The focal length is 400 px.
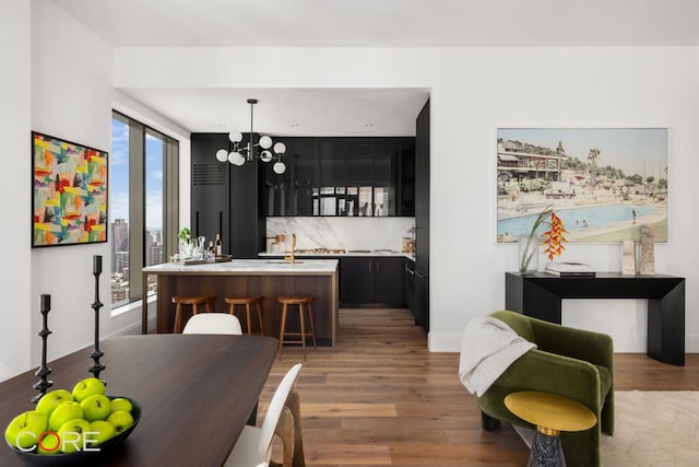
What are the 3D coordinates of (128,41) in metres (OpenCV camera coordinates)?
(-2.18, -1.90, 4.00)

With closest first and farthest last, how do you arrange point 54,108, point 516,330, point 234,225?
point 516,330 < point 54,108 < point 234,225

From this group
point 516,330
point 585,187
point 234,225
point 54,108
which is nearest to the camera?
point 516,330

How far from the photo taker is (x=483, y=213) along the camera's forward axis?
13.7 ft

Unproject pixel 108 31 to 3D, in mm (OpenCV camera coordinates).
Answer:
(-2255, -1892, 3791)

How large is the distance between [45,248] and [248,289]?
183cm

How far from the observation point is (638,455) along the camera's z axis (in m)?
2.31

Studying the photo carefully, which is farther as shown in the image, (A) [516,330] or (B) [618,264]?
(B) [618,264]

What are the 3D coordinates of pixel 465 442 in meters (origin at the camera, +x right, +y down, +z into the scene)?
(0.70, 1.26, 2.45)

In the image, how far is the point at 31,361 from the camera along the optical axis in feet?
9.85

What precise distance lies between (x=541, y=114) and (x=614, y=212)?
4.09ft

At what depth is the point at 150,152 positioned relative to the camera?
550cm

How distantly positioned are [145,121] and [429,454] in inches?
192

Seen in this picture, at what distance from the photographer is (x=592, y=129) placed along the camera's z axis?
4.12 meters

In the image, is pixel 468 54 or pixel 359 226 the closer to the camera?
pixel 468 54

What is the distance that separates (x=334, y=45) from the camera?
407 cm

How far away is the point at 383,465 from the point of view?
2207 mm

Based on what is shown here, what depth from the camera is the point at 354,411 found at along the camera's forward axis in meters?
2.84

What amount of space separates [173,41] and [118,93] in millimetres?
857

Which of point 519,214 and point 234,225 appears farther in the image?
point 234,225

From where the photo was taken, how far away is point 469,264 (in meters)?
4.19

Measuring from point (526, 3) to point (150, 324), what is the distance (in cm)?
532

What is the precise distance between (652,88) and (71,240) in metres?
5.71
